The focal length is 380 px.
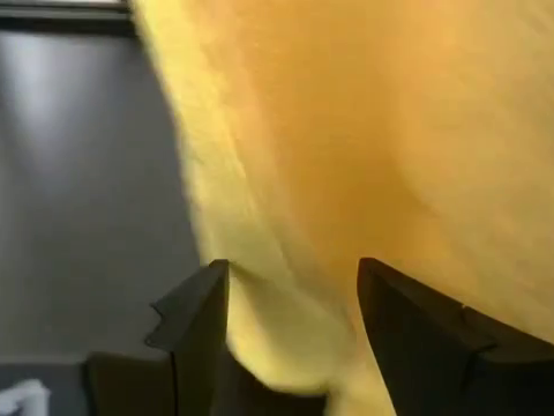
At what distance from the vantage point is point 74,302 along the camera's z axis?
0.549 ft

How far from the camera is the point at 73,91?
32.1 centimetres

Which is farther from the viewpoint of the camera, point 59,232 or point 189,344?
point 59,232

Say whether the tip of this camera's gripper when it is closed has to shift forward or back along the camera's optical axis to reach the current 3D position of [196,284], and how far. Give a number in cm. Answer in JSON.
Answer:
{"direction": "back", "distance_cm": 2.6}

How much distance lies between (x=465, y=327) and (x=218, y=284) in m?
0.051

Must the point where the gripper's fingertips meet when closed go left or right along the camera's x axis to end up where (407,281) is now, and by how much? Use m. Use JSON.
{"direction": "right", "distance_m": 0.026}

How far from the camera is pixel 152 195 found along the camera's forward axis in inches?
8.95

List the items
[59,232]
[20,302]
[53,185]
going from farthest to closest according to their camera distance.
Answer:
[53,185]
[59,232]
[20,302]

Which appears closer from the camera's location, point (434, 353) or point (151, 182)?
point (434, 353)

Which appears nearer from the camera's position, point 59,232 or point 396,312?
point 396,312

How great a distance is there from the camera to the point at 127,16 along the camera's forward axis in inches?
17.63

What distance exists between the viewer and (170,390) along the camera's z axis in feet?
0.181

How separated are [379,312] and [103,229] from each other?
165 millimetres

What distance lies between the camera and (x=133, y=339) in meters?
0.060

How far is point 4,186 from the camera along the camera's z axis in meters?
0.222

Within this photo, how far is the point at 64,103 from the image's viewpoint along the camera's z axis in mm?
306

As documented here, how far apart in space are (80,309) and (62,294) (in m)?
0.013

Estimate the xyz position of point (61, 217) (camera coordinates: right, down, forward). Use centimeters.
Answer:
(-12.4, 0.6, 20.6)

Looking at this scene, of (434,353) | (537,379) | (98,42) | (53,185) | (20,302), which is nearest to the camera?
(537,379)

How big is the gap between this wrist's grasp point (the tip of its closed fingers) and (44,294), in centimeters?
13.0

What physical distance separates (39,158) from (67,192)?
0.155ft

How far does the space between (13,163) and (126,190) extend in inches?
3.36

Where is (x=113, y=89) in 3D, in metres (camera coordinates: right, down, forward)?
(-0.148, -0.107, 0.330)

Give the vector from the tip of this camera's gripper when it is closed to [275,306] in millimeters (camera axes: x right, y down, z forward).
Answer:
(-5, 14, 16)

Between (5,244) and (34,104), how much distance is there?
6.50 inches

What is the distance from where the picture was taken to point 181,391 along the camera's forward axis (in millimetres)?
61

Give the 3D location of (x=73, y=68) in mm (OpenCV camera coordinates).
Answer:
(-203, -138, 358)
